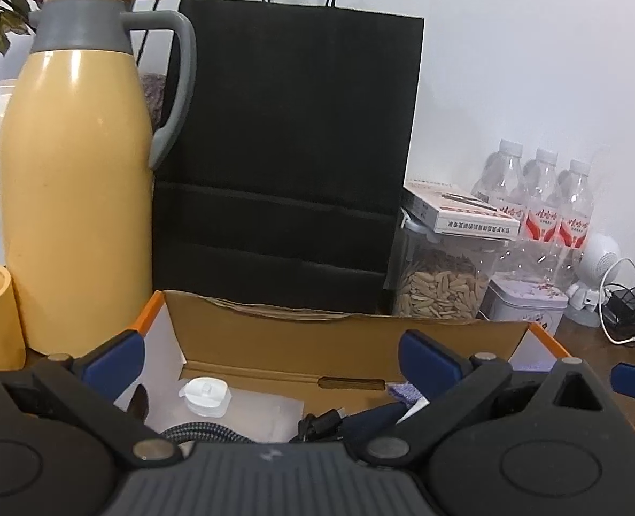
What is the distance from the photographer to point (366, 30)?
0.334 meters

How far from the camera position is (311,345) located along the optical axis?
31.0 cm

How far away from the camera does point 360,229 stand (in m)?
0.400

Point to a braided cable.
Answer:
(200, 431)

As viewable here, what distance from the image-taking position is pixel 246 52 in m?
0.349

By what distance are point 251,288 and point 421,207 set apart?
193mm

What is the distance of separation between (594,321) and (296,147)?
1.673 ft

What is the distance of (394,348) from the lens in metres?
0.319

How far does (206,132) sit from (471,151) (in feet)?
1.102

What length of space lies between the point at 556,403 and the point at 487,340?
267 millimetres

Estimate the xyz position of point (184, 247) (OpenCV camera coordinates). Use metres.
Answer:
(-0.139, -0.011, 0.404)

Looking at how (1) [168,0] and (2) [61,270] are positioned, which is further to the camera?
(1) [168,0]

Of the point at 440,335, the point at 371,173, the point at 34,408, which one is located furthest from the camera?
the point at 371,173

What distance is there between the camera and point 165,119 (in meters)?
0.363

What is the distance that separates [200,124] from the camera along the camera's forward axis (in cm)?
36.9

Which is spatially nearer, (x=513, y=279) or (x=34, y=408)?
(x=34, y=408)

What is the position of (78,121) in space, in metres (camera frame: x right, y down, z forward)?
(-0.165, -0.095, 0.229)

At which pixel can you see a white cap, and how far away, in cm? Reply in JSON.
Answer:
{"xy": [204, 394], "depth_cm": 21.6}

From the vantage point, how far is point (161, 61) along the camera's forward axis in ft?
1.392
